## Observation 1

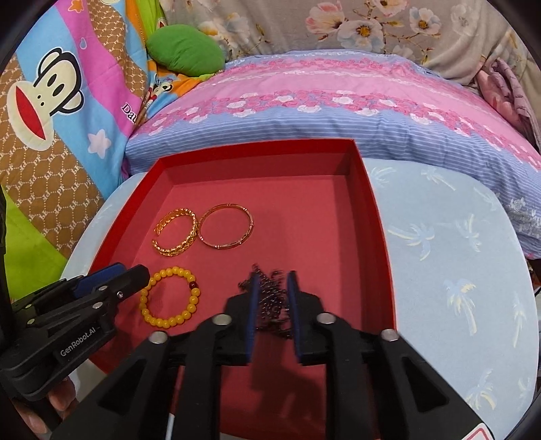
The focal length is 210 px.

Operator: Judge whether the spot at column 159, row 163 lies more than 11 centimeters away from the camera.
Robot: Yes
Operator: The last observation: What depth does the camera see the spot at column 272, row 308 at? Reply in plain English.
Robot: It's about 14.7 centimeters away.
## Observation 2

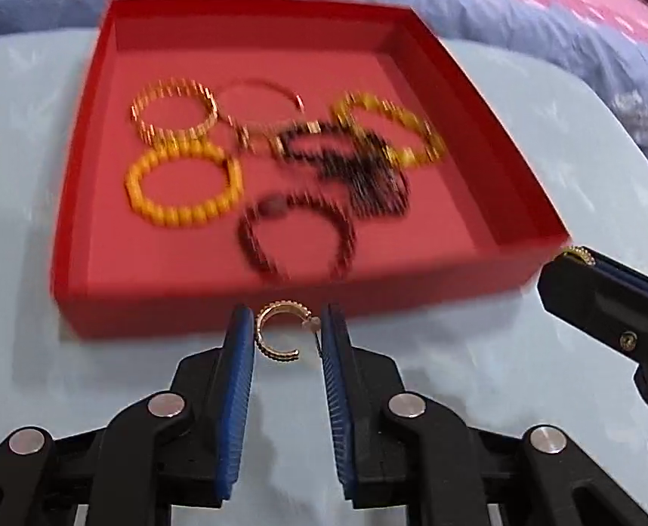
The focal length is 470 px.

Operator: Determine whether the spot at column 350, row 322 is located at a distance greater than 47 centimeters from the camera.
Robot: No
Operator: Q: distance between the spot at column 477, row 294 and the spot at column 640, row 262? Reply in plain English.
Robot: It comes to 16.4 centimeters.
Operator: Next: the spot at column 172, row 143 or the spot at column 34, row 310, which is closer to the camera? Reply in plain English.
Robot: It's the spot at column 34, row 310.
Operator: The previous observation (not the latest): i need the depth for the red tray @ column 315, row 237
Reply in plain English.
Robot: The depth is 18.3 centimeters.
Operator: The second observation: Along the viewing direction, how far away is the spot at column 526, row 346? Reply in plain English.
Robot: Roughly 23.7 centimeters from the viewpoint.
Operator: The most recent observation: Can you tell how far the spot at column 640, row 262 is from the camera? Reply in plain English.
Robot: It's roughly 29.2 centimeters from the lens.
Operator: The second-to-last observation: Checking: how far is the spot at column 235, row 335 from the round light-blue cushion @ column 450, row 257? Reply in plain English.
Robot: About 19.2 centimeters apart.
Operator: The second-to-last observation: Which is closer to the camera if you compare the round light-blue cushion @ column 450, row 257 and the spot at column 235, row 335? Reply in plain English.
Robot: the spot at column 235, row 335
